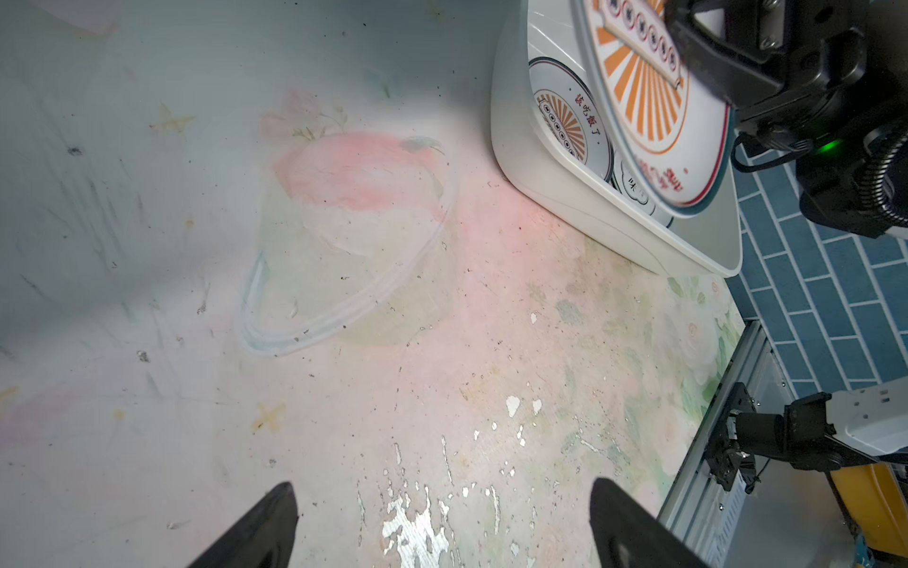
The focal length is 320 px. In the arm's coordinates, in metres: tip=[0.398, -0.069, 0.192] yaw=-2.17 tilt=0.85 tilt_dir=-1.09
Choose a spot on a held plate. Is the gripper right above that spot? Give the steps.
Held plate: at (653, 107)
Spot straight below the gripper: (333, 426)
Offset right in the picture: about 0.108 m
Offset up in the picture: about 0.156 m
Picture right, in the arm's axes = (cos(yaw), sin(yaw)) = (cos(-2.17), sin(-2.17)) = (-0.564, -0.826)
Picture up, in the arm's axes = (-sin(yaw), cos(yaw)) = (0.826, -0.564)
Move = offset right * picture right + offset up * picture up = 0.108 * (-0.564, -0.826) + 0.156 * (0.826, -0.564) = (0.068, -0.177) m
New position = tip + move = (0.398, -0.069) + (0.068, -0.177) = (0.466, -0.246) m
Distance to move = sqrt(0.068^2 + (-0.177)^2) = 0.190 m
Lined up (within 0.02 m)? 0.190 >= 0.02, so no
